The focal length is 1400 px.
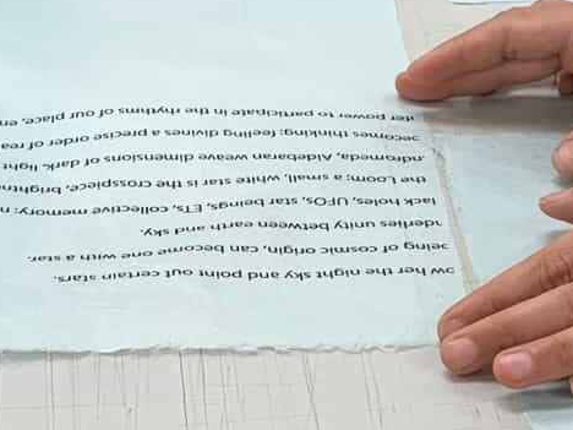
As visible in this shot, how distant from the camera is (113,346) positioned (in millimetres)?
580

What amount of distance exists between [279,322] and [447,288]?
0.08 metres

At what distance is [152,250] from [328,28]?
0.66ft

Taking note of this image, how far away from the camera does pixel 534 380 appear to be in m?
0.55

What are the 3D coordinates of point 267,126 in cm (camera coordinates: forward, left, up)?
(69, 1, 4)

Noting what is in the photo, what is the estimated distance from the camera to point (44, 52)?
74 cm

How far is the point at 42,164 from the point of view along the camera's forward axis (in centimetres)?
67

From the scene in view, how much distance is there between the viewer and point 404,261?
623 millimetres

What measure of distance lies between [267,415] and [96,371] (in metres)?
0.07

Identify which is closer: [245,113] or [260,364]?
[260,364]

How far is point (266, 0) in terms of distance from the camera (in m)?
0.78

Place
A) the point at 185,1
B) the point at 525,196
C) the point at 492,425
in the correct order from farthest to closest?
the point at 185,1, the point at 525,196, the point at 492,425

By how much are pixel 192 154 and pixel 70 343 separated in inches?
5.1

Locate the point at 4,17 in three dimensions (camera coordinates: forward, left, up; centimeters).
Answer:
(76, 15, 10)

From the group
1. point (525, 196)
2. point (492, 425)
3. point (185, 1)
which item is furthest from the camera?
point (185, 1)

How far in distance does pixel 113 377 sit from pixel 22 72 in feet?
0.70

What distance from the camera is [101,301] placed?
0.60 meters

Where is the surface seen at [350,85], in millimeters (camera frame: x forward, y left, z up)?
(725, -33, 67)

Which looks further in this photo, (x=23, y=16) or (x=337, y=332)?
(x=23, y=16)

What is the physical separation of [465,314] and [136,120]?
204mm

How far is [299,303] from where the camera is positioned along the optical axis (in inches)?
23.6

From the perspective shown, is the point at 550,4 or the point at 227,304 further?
the point at 550,4

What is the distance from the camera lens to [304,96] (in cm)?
71
